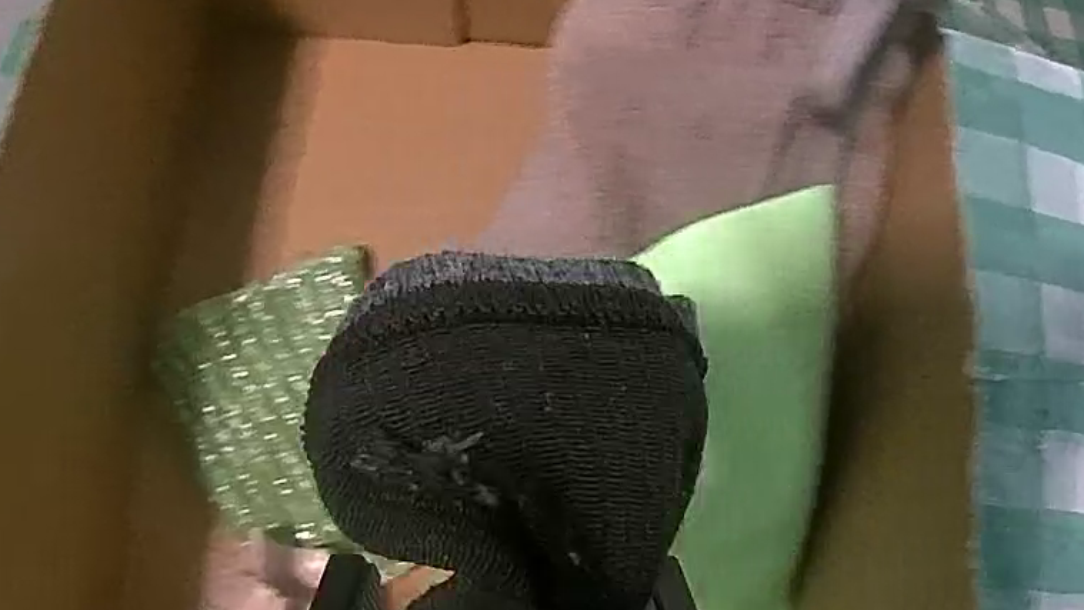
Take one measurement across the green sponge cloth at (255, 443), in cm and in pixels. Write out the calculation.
True span ≈ 8.4 cm
Opposite edges: (249, 536), (267, 278)
Apparent span = sqrt((267 - 249)^2 + (536 - 278)^2) = 259 px
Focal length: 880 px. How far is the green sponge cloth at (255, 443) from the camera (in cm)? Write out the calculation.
Depth = focal length * true span / apparent span = 880 * 8.4 / 259 = 28.5 cm
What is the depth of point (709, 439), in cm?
23.0
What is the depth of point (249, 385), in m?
0.27
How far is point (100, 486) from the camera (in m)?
0.25
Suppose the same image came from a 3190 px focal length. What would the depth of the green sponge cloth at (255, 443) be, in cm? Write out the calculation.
Depth = focal length * true span / apparent span = 3190 * 8.4 / 259 = 103.5 cm
